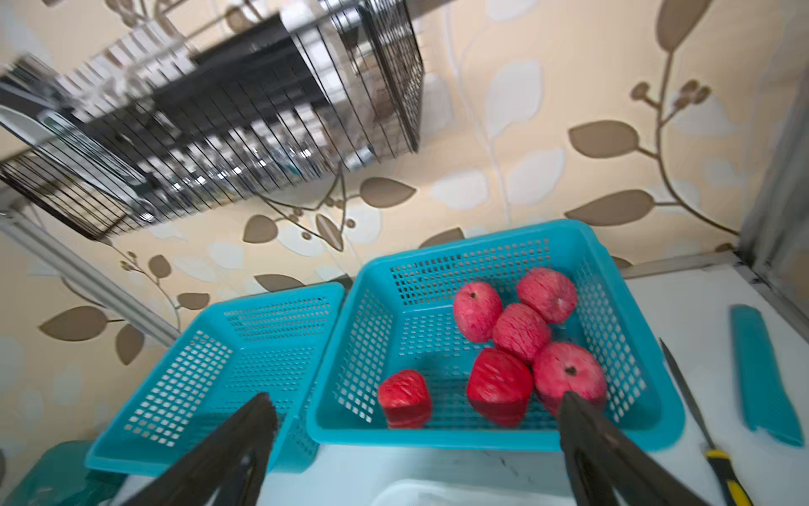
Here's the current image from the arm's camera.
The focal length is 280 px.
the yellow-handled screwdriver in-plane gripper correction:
Right by 274 millimeters; down by 181 millimeters
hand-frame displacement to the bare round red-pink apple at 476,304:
Right by 88 millimeters; down by 149 millimeters; forward by 253 millimeters
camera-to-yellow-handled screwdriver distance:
253 millimeters
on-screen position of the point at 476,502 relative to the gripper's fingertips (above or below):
Below
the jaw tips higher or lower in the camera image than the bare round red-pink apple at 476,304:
Lower
